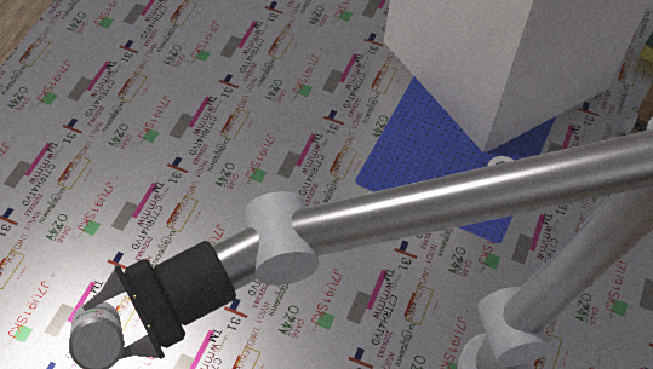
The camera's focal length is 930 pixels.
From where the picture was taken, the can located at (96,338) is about 2.9 feet away.
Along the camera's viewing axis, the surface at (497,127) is 4.8 feet out.
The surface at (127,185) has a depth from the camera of 4.7 feet.
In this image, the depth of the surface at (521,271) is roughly 4.6 feet.
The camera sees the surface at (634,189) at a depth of 3.0 feet.
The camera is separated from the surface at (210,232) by 4.6 feet.
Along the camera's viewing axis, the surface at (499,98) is 4.6 feet out.
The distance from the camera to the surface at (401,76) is 5.2 feet.
